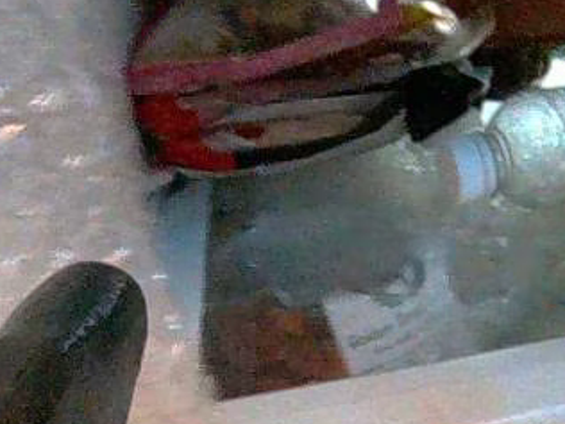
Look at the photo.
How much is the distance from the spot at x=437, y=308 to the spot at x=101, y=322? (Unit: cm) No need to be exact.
About 24 cm.
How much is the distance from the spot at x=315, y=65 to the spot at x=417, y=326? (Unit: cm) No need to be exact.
About 13 cm.
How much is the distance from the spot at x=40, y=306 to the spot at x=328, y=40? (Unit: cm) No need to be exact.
About 27 cm.
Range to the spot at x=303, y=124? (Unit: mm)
346 mm.
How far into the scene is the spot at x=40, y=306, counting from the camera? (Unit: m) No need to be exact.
Maybe 0.09 m.
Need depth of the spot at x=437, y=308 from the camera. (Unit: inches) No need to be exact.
It's 12 in away.
